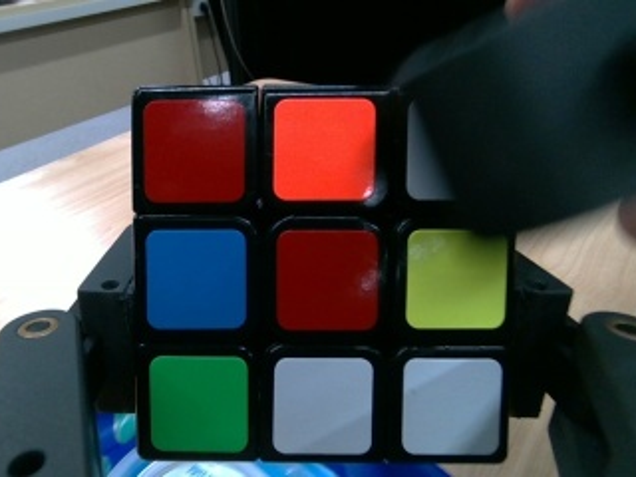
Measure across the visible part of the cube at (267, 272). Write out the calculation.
Actual size ~ 5.8 cm
Edges: (136, 272), (512, 274)
Size in pixels = sqrt((512 - 136)**2 + (274 - 272)**2) = 376 px
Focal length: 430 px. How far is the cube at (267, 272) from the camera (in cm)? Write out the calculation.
Distance = focal length * actual size / size in pixels = 430 * 5.8 / 376 = 6.6 cm
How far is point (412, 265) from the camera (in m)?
0.065
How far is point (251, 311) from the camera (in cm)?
6.8
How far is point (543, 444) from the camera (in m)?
0.182
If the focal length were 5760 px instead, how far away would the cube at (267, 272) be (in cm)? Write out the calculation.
Distance = focal length * actual size / size in pixels = 5760 * 5.8 / 376 = 88.9 cm
